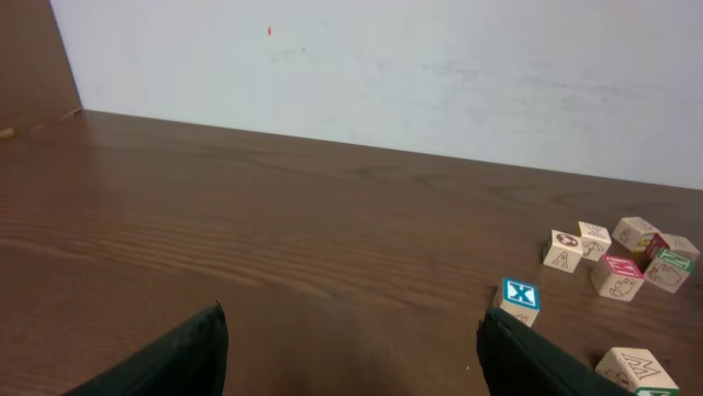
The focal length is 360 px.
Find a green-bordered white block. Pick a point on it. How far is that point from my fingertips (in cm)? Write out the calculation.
Where the fingertips would meet: pixel (351, 325), depth ≈ 9.5 cm
Green-bordered white block: pixel (670, 268), depth ≈ 36.3 cm
Ahead = object depth − fingertip depth = 36.3 − 9.5 = 26.8 cm
Right of the fingertips ≈ 32.6 cm
Down from the fingertips ≈ 3.9 cm
Total distance = √(ahead² + right² + down²) = √(26.8² + 32.6² + 3.9²) = 42.4 cm
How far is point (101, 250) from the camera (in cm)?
34.5
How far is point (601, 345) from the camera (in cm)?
30.1
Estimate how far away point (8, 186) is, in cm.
42.1
